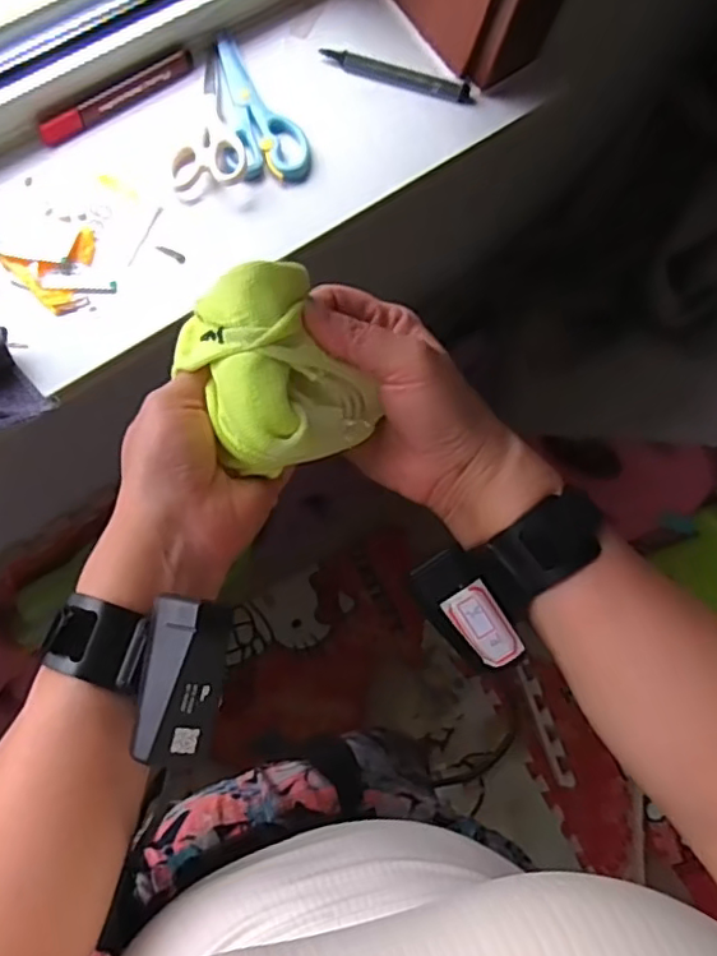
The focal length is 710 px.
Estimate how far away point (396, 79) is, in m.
0.53
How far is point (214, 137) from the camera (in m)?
0.51
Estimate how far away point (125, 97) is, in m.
0.51
